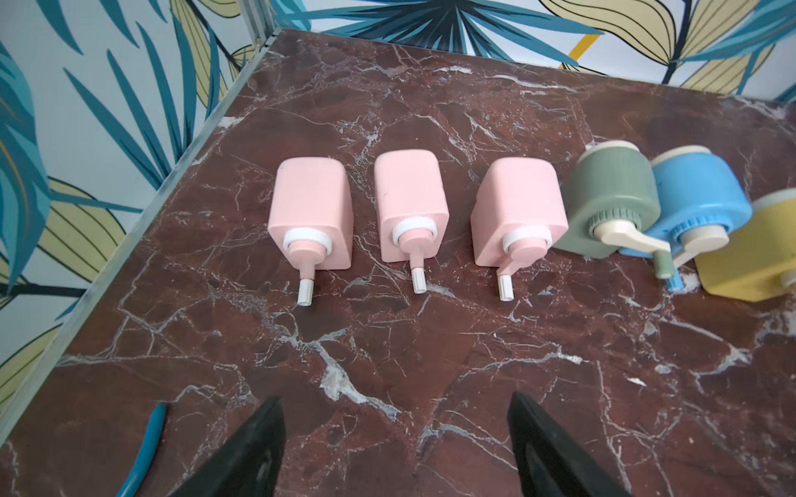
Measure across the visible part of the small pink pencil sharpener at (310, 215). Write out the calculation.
Real span ≈ 11.4 cm
Endpoints: (310, 157), (310, 304)
Apparent span = 304 - 157 = 147 px
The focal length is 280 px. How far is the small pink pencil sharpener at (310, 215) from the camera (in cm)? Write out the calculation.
Depth = focal length * real span / apparent span = 280 * 11.4 / 147 = 21.7 cm
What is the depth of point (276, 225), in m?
0.198
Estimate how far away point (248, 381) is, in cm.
22.3
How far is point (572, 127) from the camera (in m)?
0.367
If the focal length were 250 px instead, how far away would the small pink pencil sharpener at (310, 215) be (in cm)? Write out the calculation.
Depth = focal length * real span / apparent span = 250 * 11.4 / 147 = 19.4 cm
